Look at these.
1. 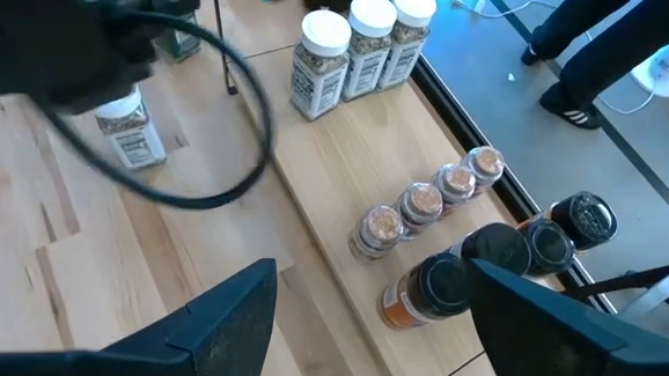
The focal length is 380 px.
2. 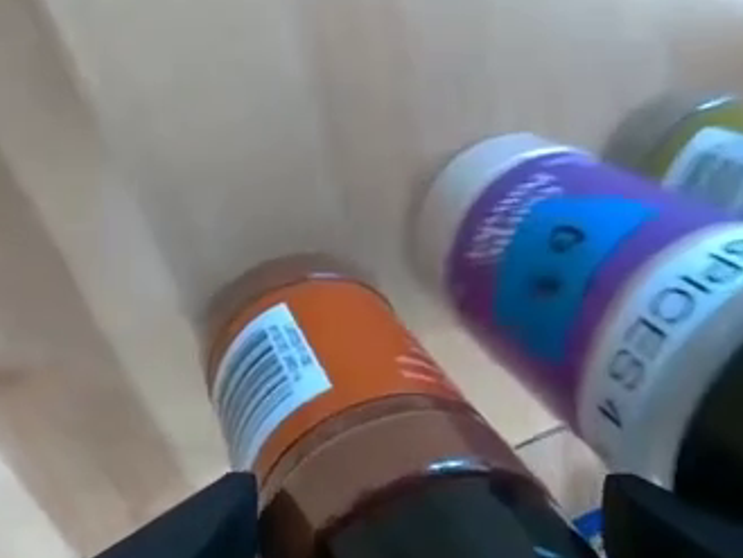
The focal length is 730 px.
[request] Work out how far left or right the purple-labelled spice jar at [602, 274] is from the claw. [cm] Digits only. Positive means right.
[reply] +3.0
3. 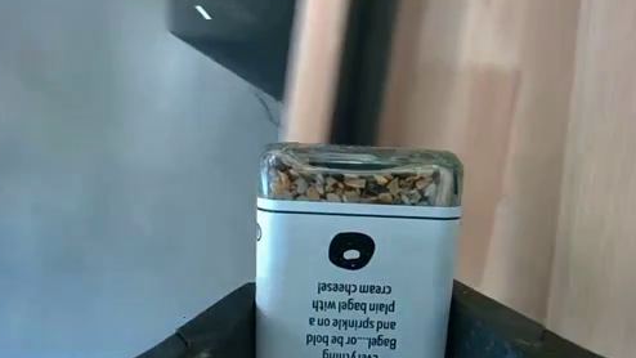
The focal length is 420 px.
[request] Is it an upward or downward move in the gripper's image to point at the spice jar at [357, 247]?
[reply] up
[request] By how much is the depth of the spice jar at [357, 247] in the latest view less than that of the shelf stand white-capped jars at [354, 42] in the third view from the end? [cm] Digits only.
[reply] 28.6
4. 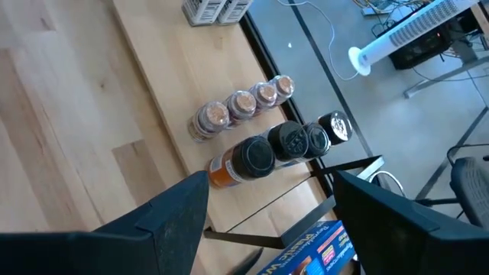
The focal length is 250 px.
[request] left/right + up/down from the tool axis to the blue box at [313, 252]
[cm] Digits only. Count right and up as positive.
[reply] (+8.6, -23.5)
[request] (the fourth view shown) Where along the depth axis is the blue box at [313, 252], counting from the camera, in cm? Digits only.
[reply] 37.0
